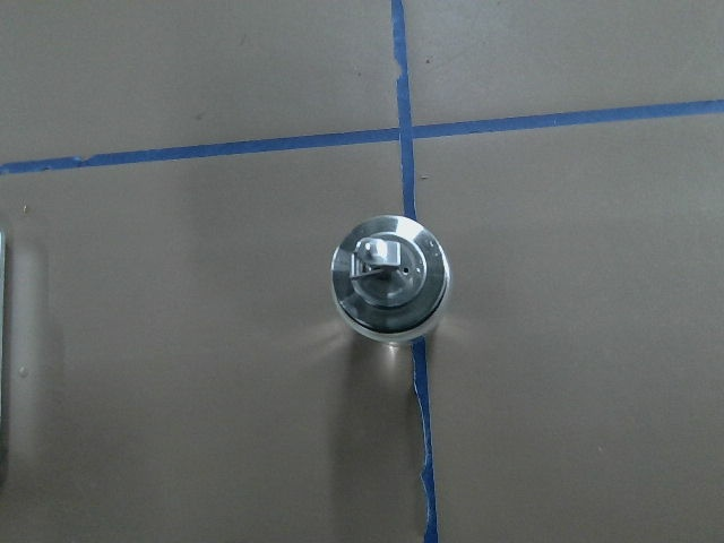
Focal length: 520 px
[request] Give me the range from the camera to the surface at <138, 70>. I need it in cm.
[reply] About 43.8 cm
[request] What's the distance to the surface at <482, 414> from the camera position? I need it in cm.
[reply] About 38.0 cm
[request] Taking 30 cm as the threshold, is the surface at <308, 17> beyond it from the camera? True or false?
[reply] True
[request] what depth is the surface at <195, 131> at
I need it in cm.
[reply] About 42.7 cm
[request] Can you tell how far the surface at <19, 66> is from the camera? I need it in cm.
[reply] About 44.8 cm
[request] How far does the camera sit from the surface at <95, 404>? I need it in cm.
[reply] About 40.6 cm
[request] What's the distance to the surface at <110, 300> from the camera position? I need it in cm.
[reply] About 41.5 cm
